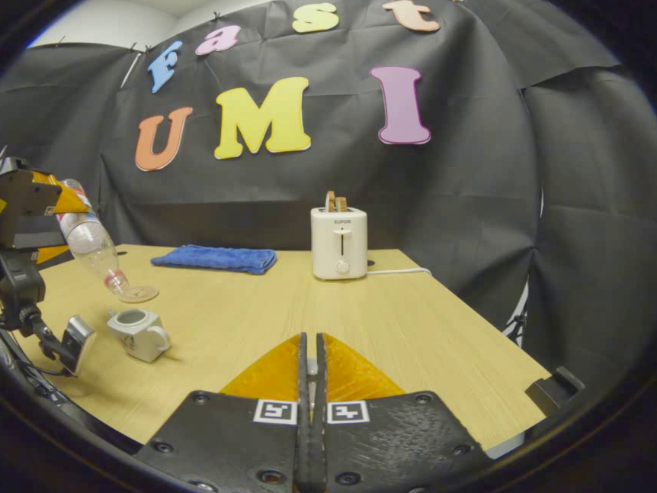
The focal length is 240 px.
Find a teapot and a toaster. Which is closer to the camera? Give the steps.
Teapot: at (138, 333), depth ≈ 18.5 cm
Toaster: at (338, 243), depth ≈ 49.7 cm
Depths: 18.5 < 49.7
Answer: teapot
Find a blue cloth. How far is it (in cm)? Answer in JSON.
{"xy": [216, 259], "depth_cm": 60.1}
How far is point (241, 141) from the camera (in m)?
0.73
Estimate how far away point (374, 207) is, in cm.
69.6
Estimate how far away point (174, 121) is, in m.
0.77
